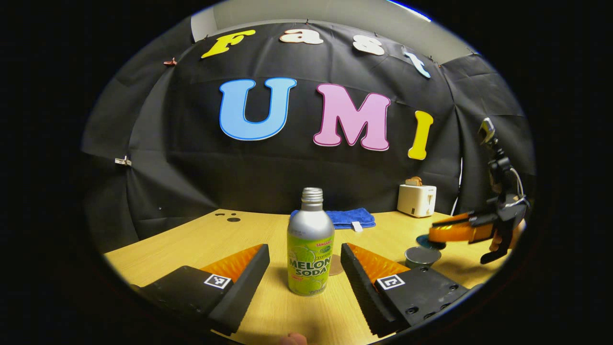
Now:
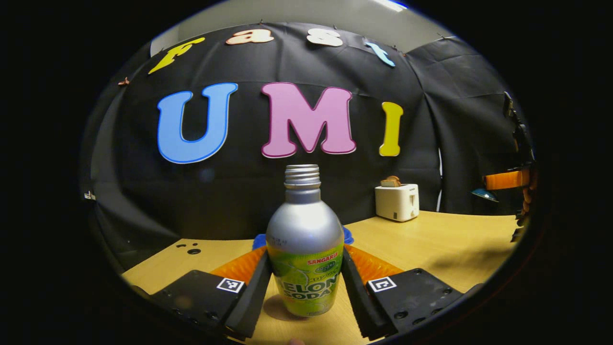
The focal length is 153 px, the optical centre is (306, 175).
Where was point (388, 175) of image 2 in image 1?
[412, 176]
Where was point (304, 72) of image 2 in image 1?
[351, 77]
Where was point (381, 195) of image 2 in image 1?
[404, 192]
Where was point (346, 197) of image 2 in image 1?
[374, 187]
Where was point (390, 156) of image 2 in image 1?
[416, 159]
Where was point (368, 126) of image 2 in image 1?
[401, 130]
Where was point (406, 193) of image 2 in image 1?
[425, 193]
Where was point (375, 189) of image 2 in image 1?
[400, 186]
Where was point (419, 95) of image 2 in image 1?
[450, 106]
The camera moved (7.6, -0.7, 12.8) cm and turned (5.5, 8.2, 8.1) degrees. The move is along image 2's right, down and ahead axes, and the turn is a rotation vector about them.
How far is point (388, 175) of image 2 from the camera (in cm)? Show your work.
Same point in image 1: (412, 176)
Lens distortion: too large to triangulate
Estimated depth ≈ 66.8 cm
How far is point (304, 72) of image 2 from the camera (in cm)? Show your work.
Same point in image 1: (351, 77)
Lens distortion: too large to triangulate
Estimated depth ≈ 51.8 cm
